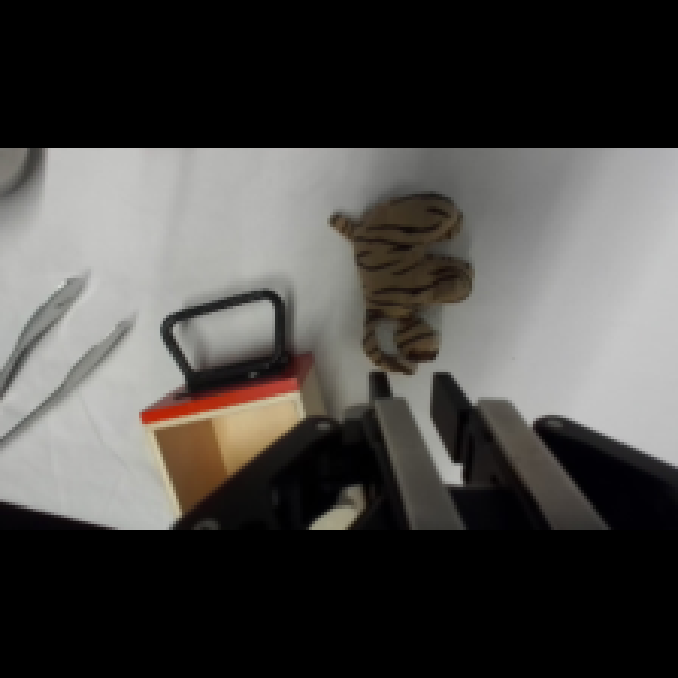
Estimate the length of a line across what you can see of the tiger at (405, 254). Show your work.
Actual span ≈ 11.8 cm
Edge pixels: (390, 197), (433, 357)
Span in pixels = √((433 − 390)² + (357 − 197)²) = 166 px
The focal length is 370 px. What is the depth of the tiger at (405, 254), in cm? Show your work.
Distance = focal length × actual span / span in pixels = 370 × 11.8 / 166 = 26.3 cm
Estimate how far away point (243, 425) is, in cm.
34.9
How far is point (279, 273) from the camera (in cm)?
31.5
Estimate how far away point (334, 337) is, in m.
0.329
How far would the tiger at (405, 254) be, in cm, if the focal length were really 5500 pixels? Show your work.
Distance = focal length × actual span / span in pixels = 5500 × 11.8 / 166 = 391.0 cm
